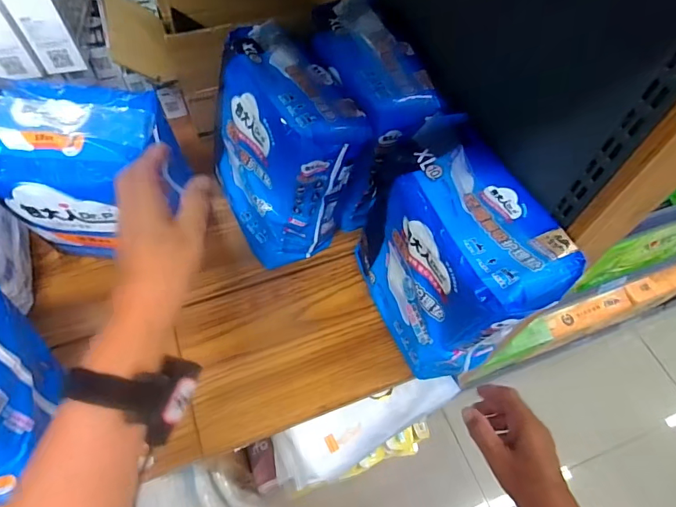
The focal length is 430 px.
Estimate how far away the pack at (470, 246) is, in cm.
49.1
